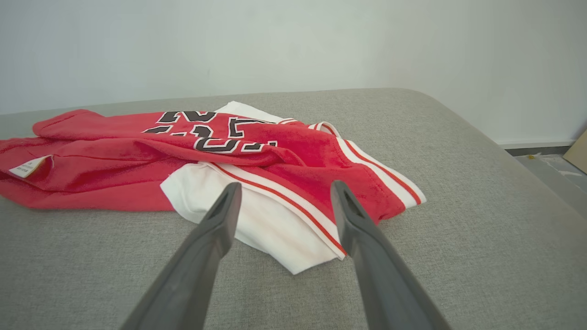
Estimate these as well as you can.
- Let me know the depth of the pale wall at column 293, row 46. Answer in millimeters. Just the number.
= 537
- State how much farther from the camera point column 201, row 31 is than point column 187, row 258. Answer in millimeters. Just the number.
= 433
- So how far away from us is point column 358, row 134 in this picture? Answer in millimeters. Just the number.
= 306
- Tell me how far into the scene point column 320, row 199 sits, measured from the camera. Answer in millimeters. Just the number.
= 197
